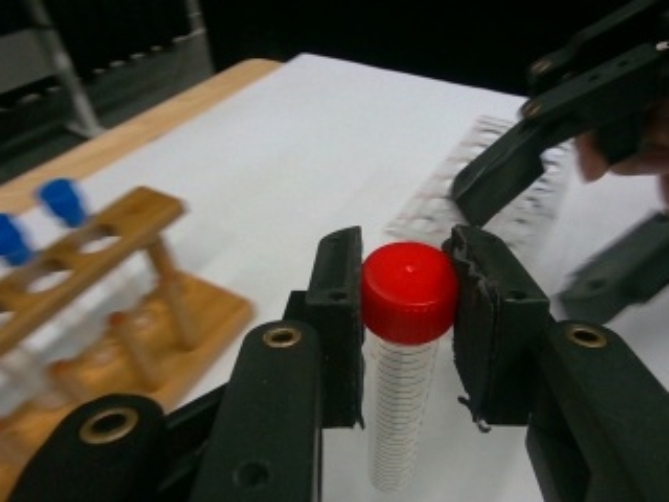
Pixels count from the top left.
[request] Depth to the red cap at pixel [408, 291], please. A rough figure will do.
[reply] 9 centimetres
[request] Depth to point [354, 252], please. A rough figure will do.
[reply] 10 centimetres
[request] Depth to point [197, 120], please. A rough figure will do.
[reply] 52 centimetres
